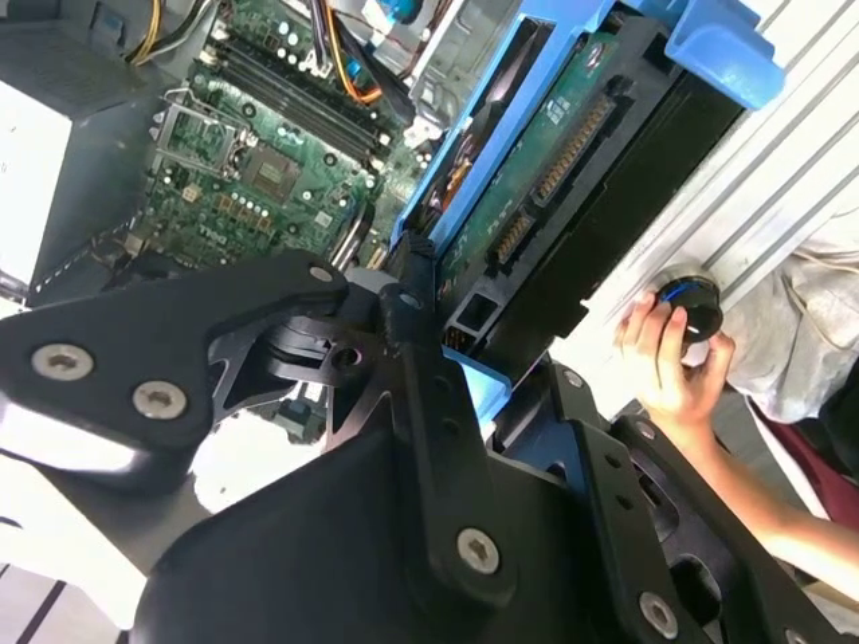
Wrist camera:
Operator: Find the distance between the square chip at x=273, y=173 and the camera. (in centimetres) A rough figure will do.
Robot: Around 46 centimetres
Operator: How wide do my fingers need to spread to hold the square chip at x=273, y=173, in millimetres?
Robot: Around 41 millimetres
